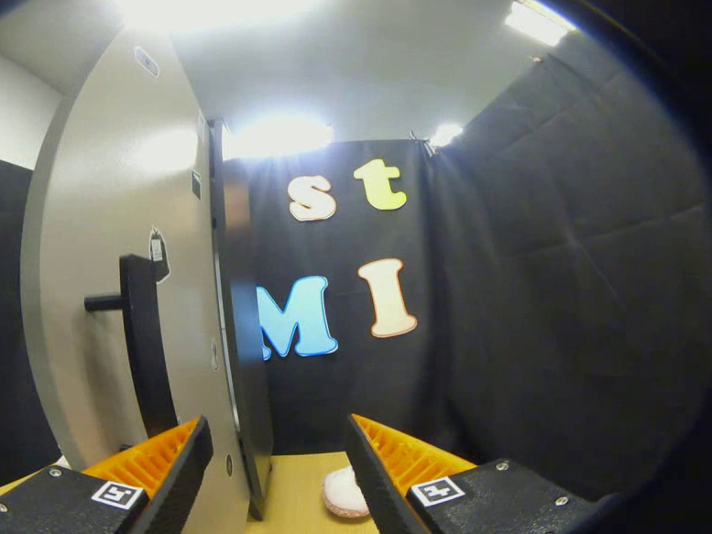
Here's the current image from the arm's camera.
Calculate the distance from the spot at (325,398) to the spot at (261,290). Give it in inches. 18 inches
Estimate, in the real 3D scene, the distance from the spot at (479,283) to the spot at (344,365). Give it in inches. 21 inches
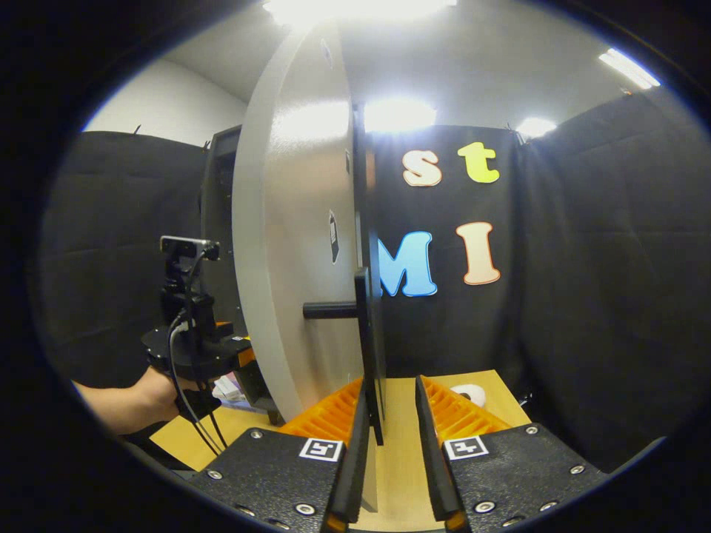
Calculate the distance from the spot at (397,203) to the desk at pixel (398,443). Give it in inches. 40 inches
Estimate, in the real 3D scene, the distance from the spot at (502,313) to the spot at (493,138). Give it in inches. 40 inches
